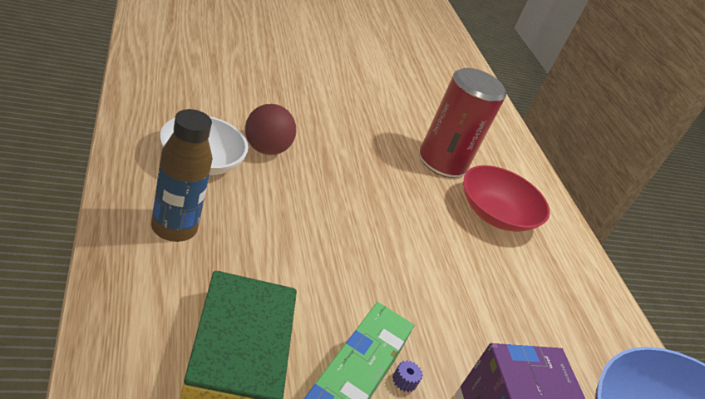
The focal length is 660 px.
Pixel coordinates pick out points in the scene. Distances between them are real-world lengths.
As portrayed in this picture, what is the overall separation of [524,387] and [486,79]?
0.396m

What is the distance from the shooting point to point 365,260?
0.665 metres

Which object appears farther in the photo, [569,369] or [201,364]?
[569,369]

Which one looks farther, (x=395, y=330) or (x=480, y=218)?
(x=480, y=218)

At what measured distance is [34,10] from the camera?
7.110 feet

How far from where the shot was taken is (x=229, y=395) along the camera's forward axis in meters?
0.483

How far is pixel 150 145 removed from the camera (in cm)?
70.0

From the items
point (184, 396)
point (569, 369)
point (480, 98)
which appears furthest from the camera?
point (480, 98)

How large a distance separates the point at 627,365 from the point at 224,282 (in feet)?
1.199

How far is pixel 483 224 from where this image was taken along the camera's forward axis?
77.1 centimetres

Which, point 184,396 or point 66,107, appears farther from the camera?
point 66,107

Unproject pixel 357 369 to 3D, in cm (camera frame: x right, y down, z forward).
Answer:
(0.4, 12.8, 50.2)

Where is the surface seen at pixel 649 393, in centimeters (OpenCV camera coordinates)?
(27.3, 17.9, 61.2)

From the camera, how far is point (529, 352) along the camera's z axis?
530 millimetres

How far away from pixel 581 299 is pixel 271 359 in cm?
37.5

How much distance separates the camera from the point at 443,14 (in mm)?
1228

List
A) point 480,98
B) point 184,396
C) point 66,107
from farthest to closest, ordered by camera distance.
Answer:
point 66,107 > point 480,98 > point 184,396

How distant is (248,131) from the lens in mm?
720

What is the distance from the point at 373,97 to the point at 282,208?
0.961ft

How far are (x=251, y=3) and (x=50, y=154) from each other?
36.23 inches

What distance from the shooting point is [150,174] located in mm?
667

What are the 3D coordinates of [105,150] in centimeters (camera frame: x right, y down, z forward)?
(-25.0, -4.9, 67.3)

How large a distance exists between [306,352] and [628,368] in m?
0.292
